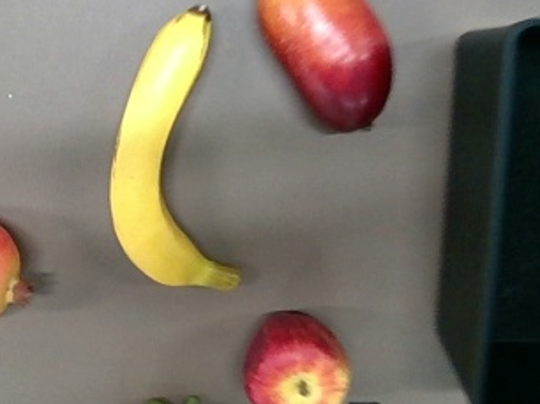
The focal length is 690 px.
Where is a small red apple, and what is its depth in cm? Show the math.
Pixel: (295, 374)
Endpoints: (250, 348), (344, 395)
Size in the image = sqrt((344 - 250)**2 + (395 - 348)**2) = 105 px
Physical size ~ 6.7 cm
Depth = focal length * physical size / size in the image = 690 * 6.7 / 105 = 44.0 cm
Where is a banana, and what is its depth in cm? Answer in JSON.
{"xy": [154, 242], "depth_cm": 44.8}
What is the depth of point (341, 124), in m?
0.423
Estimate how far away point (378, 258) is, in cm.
48.2
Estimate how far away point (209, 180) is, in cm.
46.9
